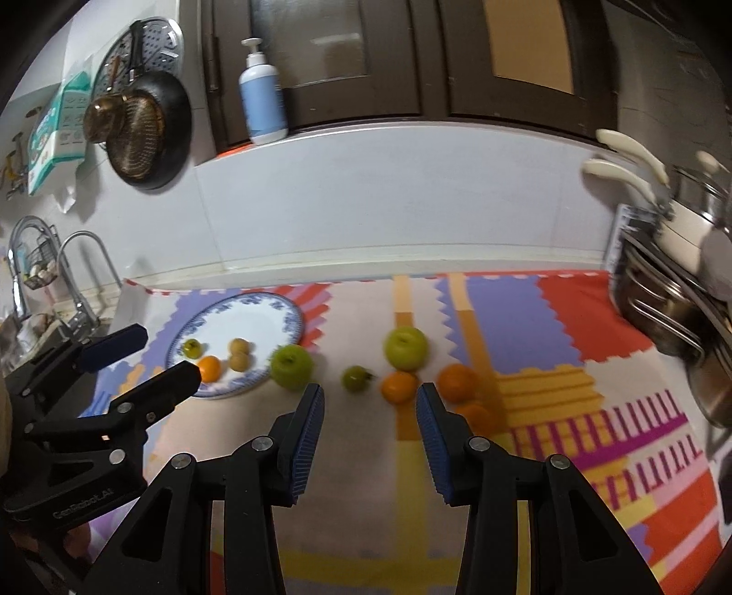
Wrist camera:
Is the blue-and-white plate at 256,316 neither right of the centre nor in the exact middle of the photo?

Yes.

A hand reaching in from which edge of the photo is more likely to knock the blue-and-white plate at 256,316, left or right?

Left.

